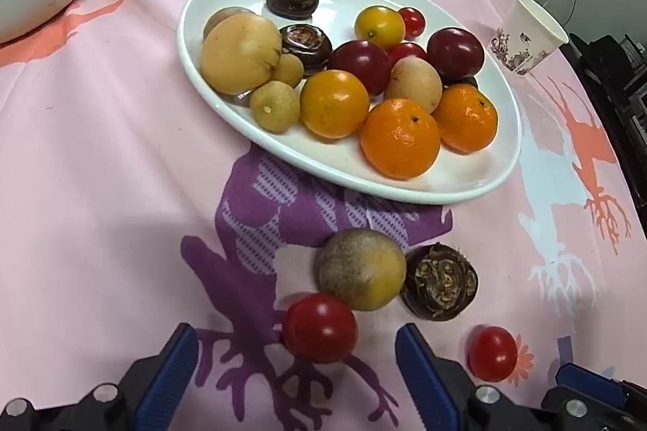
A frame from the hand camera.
open gripper how much for the tomato at <321, 332> (centimetres)? Don't use digits. Three centimetres.
Tell me which of the paper cup and the dark fruit at <363, 59> sits nearer to the lens. The dark fruit.
How far are the tomato at <321, 332> and the dark fruit at <363, 59> from each other (centimetres)? Don't use digits. Fifteen centimetres.
Work out how far the plate at <457, 177> is from the paper cup at <529, 35>. I need it in centimetres. Don't use digits. Twenty-one centimetres.
